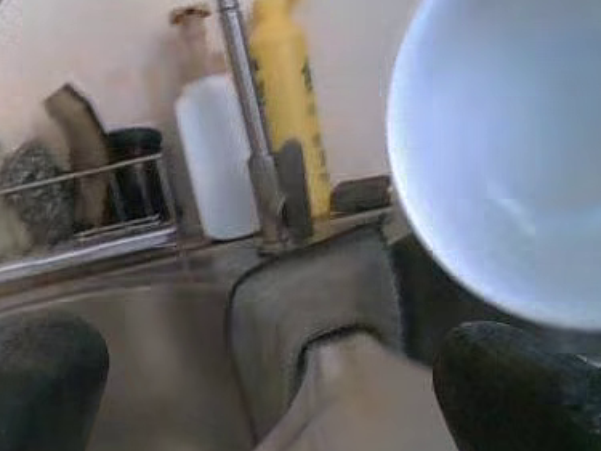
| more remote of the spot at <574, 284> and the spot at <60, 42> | spot at <60, 42> |
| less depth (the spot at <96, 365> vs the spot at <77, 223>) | spot at <96, 365> |
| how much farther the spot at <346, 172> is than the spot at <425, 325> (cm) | 13 |
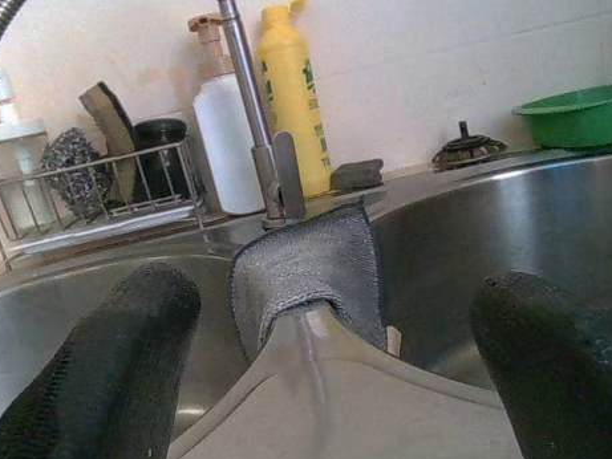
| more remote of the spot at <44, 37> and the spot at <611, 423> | spot at <44, 37> |
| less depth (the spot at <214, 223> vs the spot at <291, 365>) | spot at <291, 365> |
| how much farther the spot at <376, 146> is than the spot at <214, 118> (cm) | 8 |
